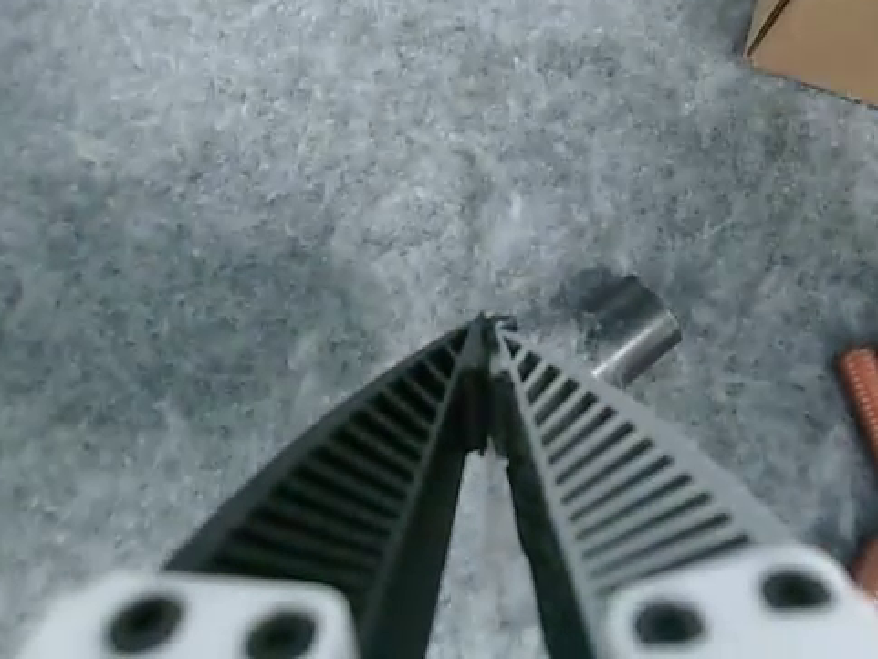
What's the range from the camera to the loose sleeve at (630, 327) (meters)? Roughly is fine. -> About 0.16 meters.
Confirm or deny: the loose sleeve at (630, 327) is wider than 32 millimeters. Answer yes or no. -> no
